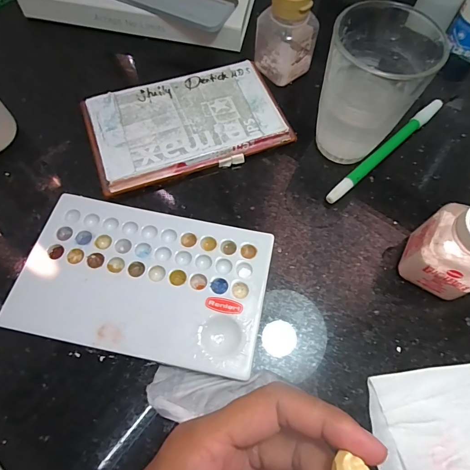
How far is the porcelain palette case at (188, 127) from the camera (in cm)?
27.1
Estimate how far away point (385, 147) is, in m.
0.268
